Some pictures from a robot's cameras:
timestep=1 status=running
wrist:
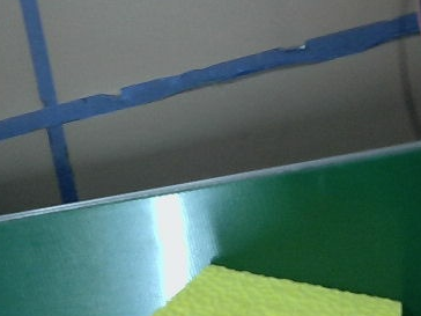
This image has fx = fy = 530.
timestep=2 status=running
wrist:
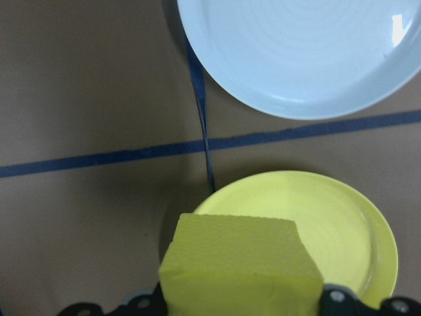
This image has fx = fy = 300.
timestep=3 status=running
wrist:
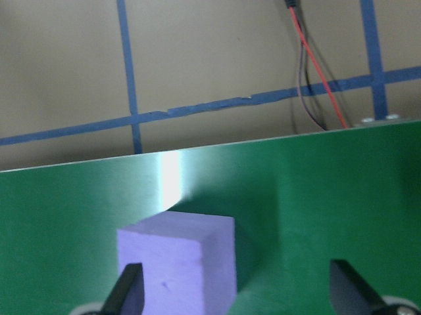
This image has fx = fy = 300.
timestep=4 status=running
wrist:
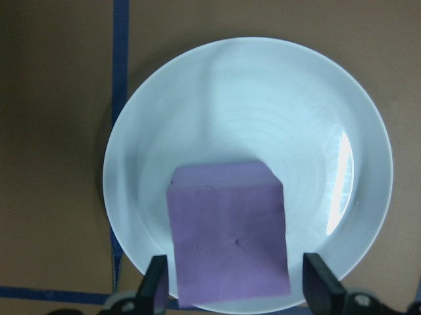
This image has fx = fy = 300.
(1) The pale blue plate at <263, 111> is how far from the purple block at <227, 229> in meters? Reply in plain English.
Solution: The estimated distance from the pale blue plate at <263, 111> to the purple block at <227, 229> is 0.090 meters.
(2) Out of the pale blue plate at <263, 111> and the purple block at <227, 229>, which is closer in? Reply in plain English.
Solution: From the camera's viewpoint, the closer of the pale blue plate at <263, 111> and the purple block at <227, 229> is the purple block.
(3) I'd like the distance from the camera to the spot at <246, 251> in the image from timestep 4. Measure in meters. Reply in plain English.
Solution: From where the picture was taken, the spot at <246, 251> in the image from timestep 4 is about 0.162 meters away.
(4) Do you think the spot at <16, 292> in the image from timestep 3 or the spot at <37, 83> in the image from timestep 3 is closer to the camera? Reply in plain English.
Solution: When the spot at <16, 292> in the image from timestep 3 and the spot at <37, 83> in the image from timestep 3 are compared by distance to the camera, the closer is the spot at <16, 292> in the image from timestep 3.
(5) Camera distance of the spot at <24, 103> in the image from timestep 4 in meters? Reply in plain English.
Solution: From the lens, the spot at <24, 103> in the image from timestep 4 is about 0.208 meters away.
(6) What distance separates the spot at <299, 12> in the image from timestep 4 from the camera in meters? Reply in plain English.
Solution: The z-distance from the camera to the spot at <299, 12> in the image from timestep 4 is 0.199 meters.
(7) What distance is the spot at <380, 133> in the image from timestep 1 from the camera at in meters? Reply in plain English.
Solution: The photo places the spot at <380, 133> in the image from timestep 1 at a depth of 0.214 meters.
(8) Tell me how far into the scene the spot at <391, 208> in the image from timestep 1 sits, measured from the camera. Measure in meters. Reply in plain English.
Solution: The scene depth at the spot at <391, 208> in the image from timestep 1 is 0.148 meters.
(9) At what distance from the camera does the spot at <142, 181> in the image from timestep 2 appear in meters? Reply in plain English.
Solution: The spot at <142, 181> in the image from timestep 2 lies at roughly 0.266 meters from the camera.
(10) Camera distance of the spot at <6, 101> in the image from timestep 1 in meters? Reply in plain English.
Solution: From the look of it, the spot at <6, 101> in the image from timestep 1 is 0.264 meters from the camera.
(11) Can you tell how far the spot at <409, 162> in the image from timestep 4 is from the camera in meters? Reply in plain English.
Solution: From the lens, the spot at <409, 162> in the image from timestep 4 is about 0.224 meters away.
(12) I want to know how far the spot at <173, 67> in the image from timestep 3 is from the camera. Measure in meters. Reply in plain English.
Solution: In camera coordinates, the spot at <173, 67> in the image from timestep 3 has a depth of 0.316 meters.
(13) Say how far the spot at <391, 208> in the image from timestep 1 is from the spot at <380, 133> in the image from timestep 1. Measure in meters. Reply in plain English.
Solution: In the real scene, the spot at <391, 208> in the image from timestep 1 and the spot at <380, 133> in the image from timestep 1 are separated by 0.073 meters, point to point.
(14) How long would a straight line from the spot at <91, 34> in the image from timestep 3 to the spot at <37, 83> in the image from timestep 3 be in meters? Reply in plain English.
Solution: The distance of the spot at <91, 34> in the image from timestep 3 from the spot at <37, 83> in the image from timestep 3 is about 0.101 meters.
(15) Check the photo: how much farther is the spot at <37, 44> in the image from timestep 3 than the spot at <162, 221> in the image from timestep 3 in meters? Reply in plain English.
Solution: Depth-wise, the spot at <37, 44> in the image from timestep 3 exceeds the spot at <162, 221> in the image from timestep 3 by 0.165 meters.
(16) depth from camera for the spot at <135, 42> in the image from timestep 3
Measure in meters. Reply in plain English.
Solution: The camera is separated from the spot at <135, 42> in the image from timestep 3 by 0.331 meters.
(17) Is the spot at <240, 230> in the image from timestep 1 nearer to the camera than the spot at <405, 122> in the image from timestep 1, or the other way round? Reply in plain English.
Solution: Of the spot at <405, 122> in the image from timestep 1 and the spot at <240, 230> in the image from timestep 1, the one in front from the camera's view is the spot at <240, 230> in the image from timestep 1.
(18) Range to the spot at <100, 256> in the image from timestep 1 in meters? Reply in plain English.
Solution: Along the camera's viewing axis, the spot at <100, 256> in the image from timestep 1 is 0.175 meters out.
